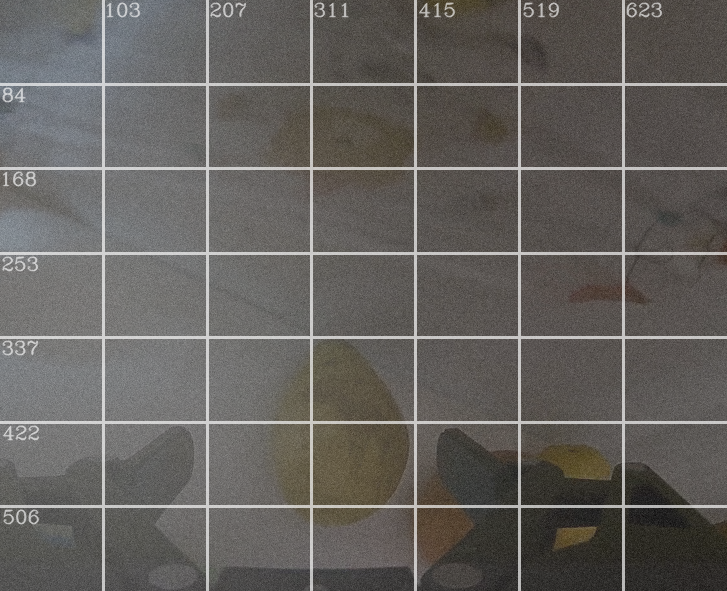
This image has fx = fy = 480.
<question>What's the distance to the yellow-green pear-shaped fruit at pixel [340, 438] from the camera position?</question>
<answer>5.9 in.</answer>
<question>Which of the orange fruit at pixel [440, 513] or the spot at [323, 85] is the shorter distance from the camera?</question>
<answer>The spot at [323, 85].</answer>
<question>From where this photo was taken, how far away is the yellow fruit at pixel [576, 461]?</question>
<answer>8.2 in.</answer>
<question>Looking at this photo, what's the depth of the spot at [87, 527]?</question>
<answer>2.4 in.</answer>
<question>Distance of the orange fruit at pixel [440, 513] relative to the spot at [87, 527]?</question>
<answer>5.8 in.</answer>
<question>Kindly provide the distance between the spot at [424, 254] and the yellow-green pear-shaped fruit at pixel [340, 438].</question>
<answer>2.6 in.</answer>
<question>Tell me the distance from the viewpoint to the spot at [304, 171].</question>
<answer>4.3 in.</answer>
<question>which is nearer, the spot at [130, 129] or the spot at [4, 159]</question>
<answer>The spot at [130, 129].</answer>
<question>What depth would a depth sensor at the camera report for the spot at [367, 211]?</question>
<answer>4.6 in.</answer>
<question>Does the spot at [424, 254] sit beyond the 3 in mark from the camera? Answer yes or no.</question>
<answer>Yes.</answer>
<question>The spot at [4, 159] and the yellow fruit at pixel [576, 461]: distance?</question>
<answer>11.3 in.</answer>
